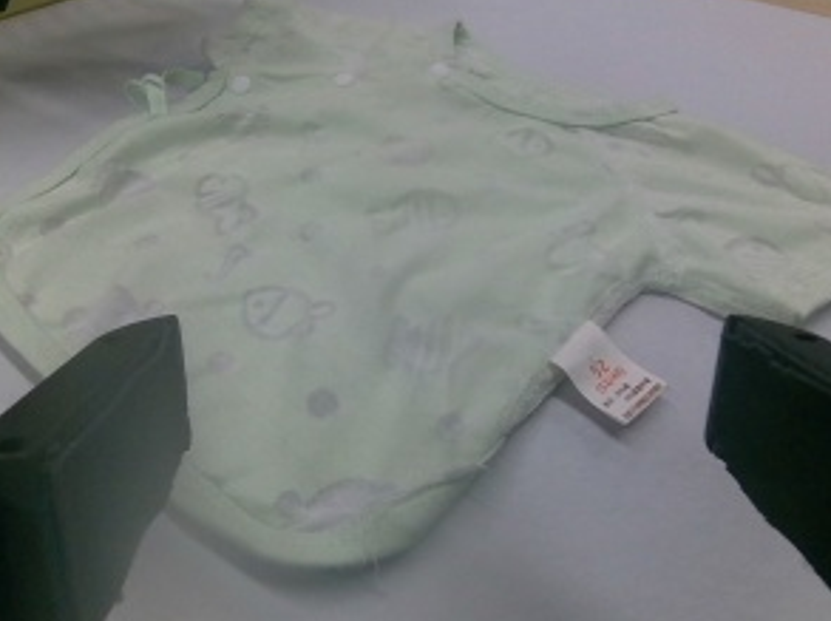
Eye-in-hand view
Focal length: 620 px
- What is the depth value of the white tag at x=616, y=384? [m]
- 0.165 m
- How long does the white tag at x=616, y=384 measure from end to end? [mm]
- 26 mm
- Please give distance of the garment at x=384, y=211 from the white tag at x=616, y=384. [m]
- 0.100 m
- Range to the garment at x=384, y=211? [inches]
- 8.7 in
